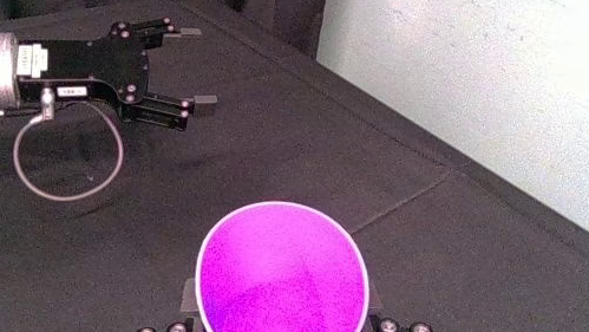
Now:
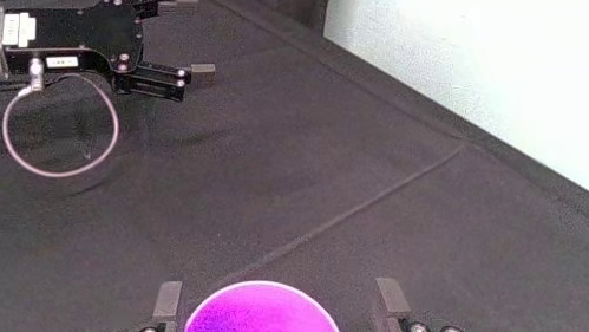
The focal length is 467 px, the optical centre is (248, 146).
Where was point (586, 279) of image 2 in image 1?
[562, 303]
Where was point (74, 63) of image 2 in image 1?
[83, 92]
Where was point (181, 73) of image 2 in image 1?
[184, 104]
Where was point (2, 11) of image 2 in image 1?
[16, 42]
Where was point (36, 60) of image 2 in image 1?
[47, 90]
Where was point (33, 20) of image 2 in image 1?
[45, 51]
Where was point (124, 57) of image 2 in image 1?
[131, 88]
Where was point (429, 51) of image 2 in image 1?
[418, 75]
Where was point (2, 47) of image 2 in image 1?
[16, 78]
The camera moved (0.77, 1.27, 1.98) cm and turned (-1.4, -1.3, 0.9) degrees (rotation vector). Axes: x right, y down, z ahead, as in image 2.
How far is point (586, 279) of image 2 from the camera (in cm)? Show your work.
Match in image 1: (562, 303)
Lens distortion: small
Without the rotation = (562, 303) rotated by (1.4, 1.3, -0.9) degrees = (577, 288)
Parallax in x = 577 - 586 = -9 px, too small to triangulate
Estimated depth ~ 33.6 cm
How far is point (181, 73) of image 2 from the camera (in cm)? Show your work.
Match in image 1: (184, 104)
Lens distortion: small
Without the rotation = (184, 104) rotated by (1.4, 1.3, -0.9) degrees = (194, 94)
Parallax in y = 94 - 73 = 21 px
Pixels from centre = 94 - 146 = -52 px
Depth = (focal length * move down - pixels from centre * move ahead) / parallax = (467 * 1.27 - (-52) * 1.98) / 21 = (593.09 - (-102.96)) / 21 = 696.05 / 21 = 33.1 cm
